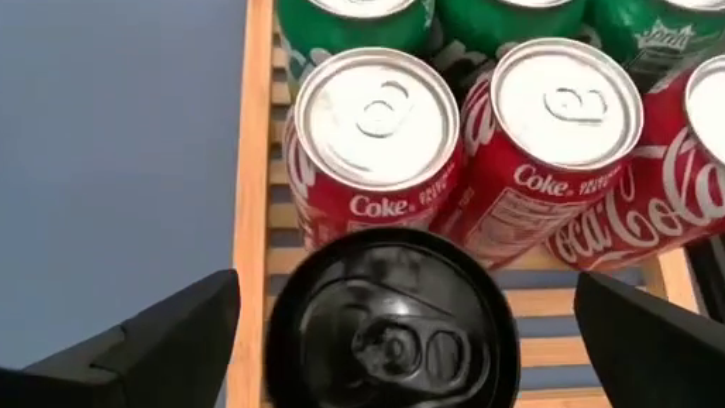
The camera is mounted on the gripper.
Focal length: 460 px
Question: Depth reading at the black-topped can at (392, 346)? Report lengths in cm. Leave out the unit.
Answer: 10.1

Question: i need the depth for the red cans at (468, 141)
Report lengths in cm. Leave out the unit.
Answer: 16.8

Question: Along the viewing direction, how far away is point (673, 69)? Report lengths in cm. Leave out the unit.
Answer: 19.3

